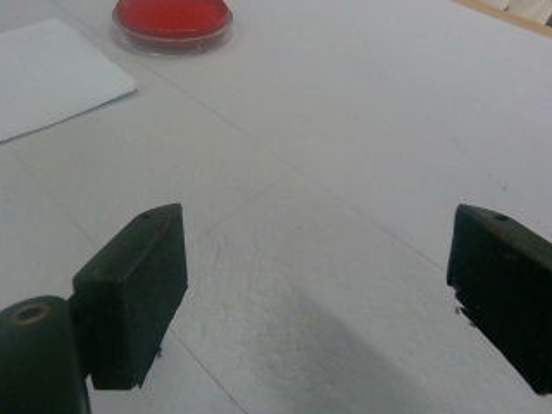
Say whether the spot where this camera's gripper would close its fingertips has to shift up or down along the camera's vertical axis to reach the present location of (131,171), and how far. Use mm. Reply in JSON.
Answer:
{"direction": "up", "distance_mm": 23}

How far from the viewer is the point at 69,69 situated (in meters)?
0.222

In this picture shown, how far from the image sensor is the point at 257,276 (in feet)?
0.471

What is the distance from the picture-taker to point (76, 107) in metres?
0.200

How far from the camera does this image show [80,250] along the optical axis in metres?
0.144

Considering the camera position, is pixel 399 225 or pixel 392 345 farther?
pixel 399 225

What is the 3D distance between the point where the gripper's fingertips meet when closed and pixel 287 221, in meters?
0.051

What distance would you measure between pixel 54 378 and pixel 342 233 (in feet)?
0.414

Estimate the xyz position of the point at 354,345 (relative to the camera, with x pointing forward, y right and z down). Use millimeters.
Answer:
(129, 27, 48)

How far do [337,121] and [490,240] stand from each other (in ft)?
0.472

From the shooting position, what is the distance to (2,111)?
0.193 m

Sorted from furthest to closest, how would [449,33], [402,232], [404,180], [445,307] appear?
[449,33]
[404,180]
[402,232]
[445,307]

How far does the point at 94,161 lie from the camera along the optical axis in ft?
0.577

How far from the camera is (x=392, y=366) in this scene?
125 mm

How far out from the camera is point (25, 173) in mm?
167

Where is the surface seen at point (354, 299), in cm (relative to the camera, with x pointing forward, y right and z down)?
(14.1, 3.0, 3.5)

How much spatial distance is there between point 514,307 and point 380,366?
62 mm

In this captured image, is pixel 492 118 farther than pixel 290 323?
Yes

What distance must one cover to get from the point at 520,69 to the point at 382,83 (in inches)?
4.70

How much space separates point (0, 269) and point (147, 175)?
0.066 m

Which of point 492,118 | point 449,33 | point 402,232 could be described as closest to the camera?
point 402,232

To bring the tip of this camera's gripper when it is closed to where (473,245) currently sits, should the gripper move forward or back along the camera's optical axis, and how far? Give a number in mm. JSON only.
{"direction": "back", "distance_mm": 25}

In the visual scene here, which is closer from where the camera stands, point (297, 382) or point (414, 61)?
point (297, 382)

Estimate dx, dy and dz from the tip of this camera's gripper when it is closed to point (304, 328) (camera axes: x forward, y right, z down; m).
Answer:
(0.019, -0.001, 0.036)

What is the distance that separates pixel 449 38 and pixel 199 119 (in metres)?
0.223

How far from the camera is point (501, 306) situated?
7.8 cm

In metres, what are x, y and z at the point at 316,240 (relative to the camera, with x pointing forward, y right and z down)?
(0.157, 0.017, 0.014)
